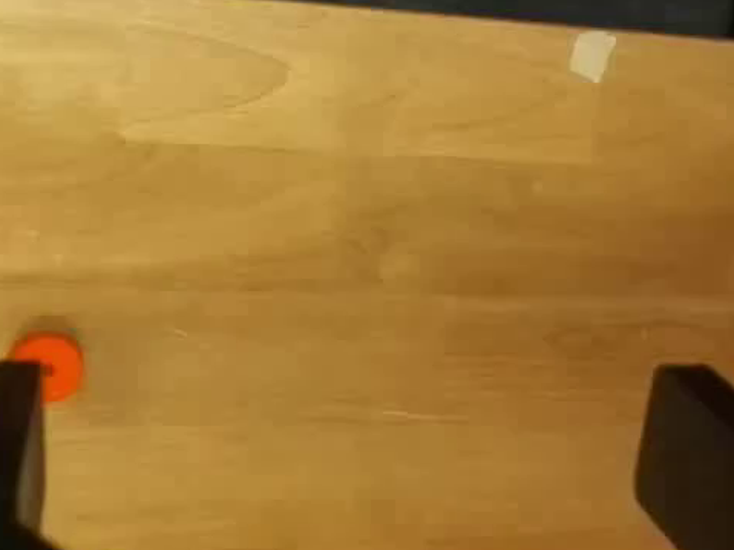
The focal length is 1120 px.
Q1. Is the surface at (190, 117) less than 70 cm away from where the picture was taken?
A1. yes

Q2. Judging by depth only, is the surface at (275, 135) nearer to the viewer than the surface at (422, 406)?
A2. yes

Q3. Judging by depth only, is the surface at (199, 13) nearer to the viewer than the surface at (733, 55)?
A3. yes

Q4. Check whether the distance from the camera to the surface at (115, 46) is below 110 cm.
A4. yes

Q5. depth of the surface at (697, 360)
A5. 73.5 cm from the camera.

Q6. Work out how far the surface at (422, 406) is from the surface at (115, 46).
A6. 27.4 cm

